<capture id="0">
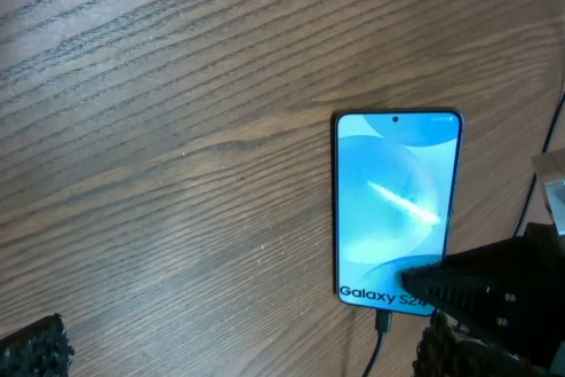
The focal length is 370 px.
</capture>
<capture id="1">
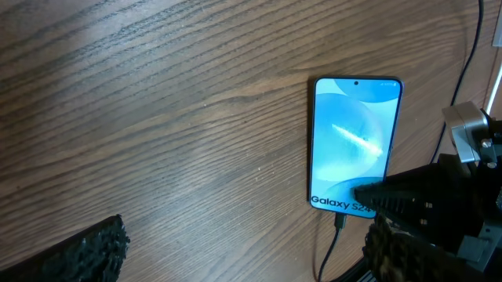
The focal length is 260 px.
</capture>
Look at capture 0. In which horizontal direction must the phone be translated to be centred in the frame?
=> left
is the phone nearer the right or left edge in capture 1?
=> right
